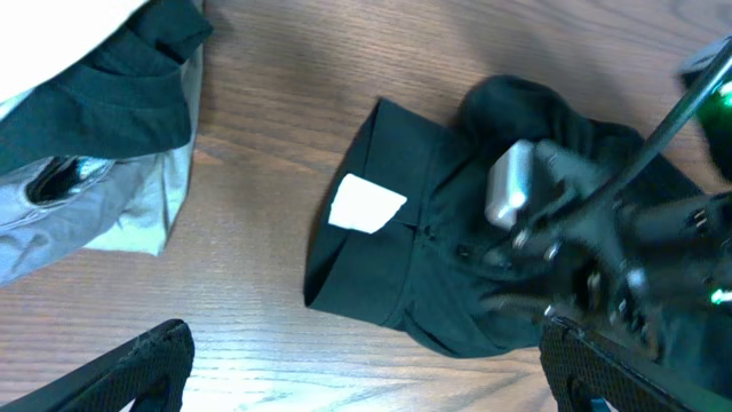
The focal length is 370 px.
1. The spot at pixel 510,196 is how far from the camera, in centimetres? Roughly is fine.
19 centimetres
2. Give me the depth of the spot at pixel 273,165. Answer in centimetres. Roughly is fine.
32 centimetres
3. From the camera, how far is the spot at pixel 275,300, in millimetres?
305 millimetres
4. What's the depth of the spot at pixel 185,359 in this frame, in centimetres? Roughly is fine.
9 centimetres
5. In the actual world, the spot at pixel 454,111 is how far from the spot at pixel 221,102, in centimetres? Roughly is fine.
22 centimetres
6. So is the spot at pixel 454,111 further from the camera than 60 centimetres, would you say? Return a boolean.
False
